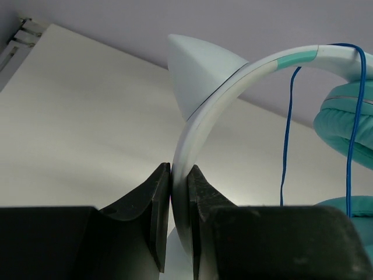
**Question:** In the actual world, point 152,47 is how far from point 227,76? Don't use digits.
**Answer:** Thirty-nine centimetres.

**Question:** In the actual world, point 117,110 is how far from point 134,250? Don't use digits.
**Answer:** Forty-one centimetres.

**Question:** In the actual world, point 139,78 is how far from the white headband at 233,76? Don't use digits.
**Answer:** Thirty-nine centimetres.

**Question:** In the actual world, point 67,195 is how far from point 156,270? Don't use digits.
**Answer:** Thirty-three centimetres.

